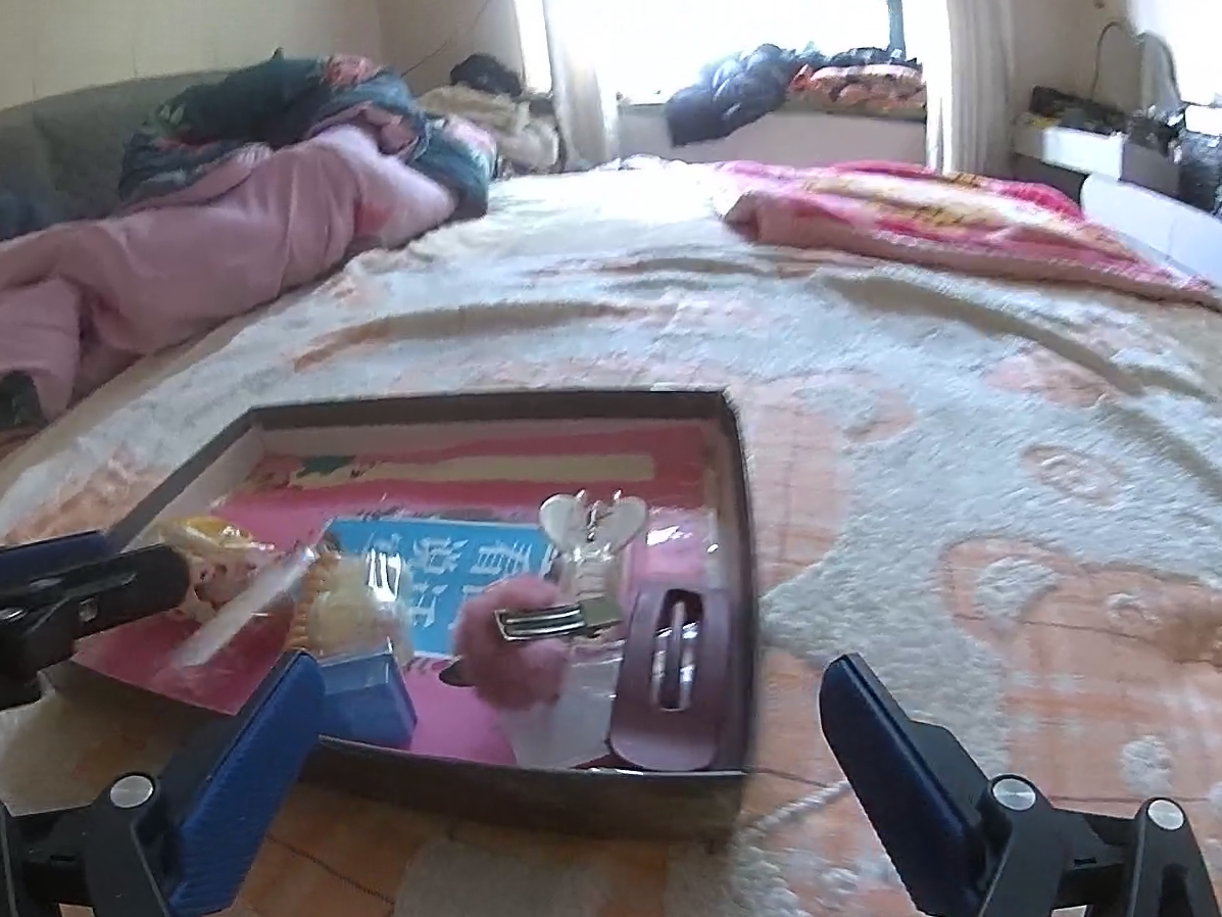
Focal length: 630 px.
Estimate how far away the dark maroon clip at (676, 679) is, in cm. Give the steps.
True size ~ 3.3 cm
Edge pixels: (619, 670), (727, 688)
Apparent size = sqrt((727 - 619)**2 + (688 - 670)**2) = 109 px
Depth = focal length * true size / apparent size = 630 * 3.3 / 109 = 19.1 cm
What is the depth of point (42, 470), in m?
0.440
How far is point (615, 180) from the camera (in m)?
1.468
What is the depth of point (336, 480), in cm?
35.4
